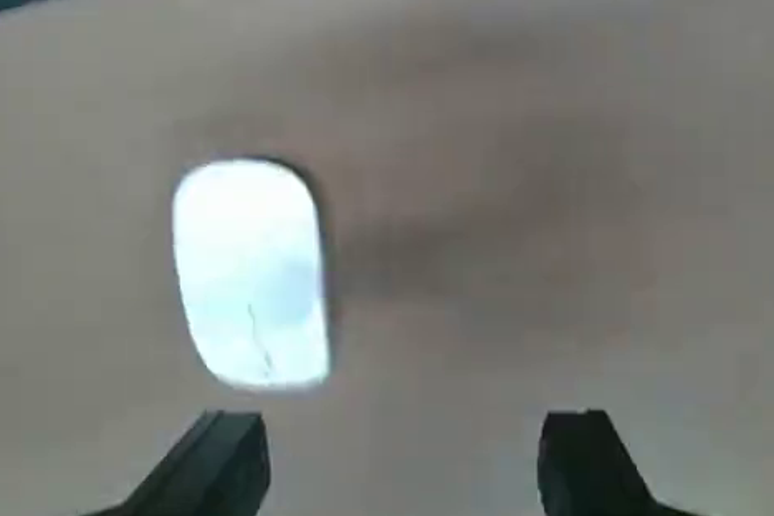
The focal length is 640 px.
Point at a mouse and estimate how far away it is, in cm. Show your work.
Location: (248, 242)
Edge pixels: (177, 279), (322, 270)
Span in the image = √((322 − 177)² + (279 − 270)²) = 145 px
Actual span ≈ 6.3 cm
Distance = focal length × actual span / span in the image = 640 × 6.3 / 145 = 27.8 cm
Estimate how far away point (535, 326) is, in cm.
29.5
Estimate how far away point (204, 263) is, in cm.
26.9
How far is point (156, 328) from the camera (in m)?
0.294
